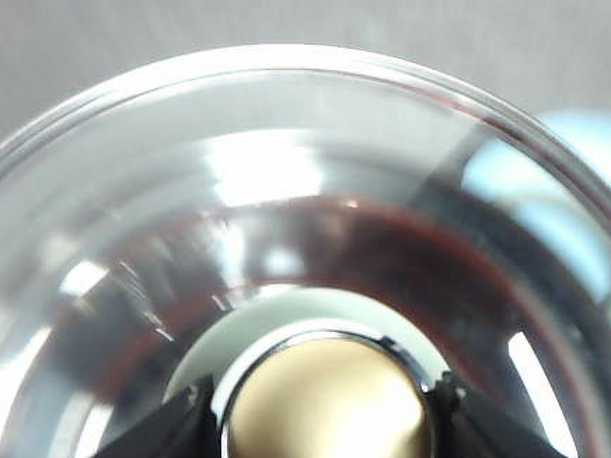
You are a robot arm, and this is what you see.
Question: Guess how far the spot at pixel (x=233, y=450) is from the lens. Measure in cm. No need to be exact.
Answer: ~11 cm.

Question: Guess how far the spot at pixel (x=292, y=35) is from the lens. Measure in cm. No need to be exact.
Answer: ~49 cm.

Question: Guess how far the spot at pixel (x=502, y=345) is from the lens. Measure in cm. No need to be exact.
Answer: ~19 cm.

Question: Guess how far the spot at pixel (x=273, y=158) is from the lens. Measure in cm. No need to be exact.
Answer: ~20 cm.

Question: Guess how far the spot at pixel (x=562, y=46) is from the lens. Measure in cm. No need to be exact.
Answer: ~50 cm.

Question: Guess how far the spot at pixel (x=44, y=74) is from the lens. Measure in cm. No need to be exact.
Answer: ~45 cm.

